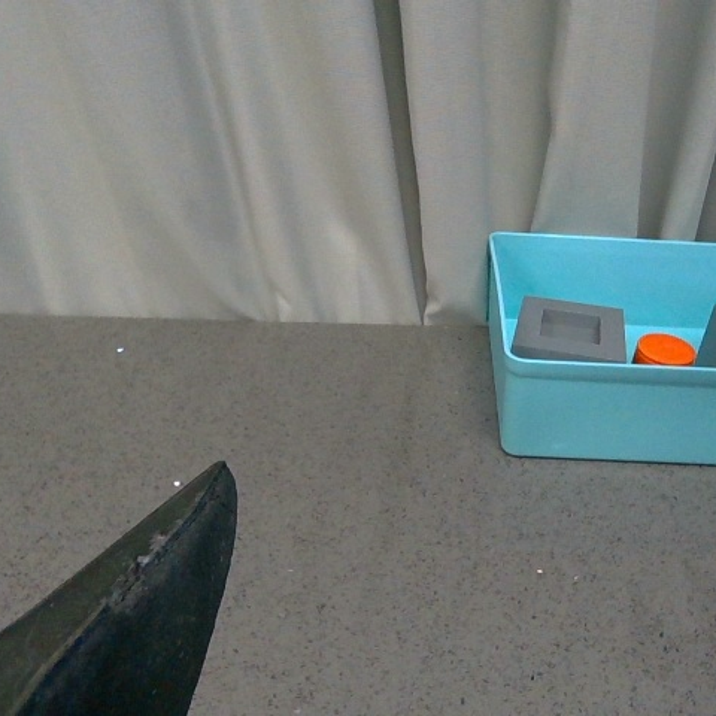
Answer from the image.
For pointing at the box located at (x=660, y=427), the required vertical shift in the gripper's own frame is down.
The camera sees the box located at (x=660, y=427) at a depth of 46 cm.
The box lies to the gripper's right.
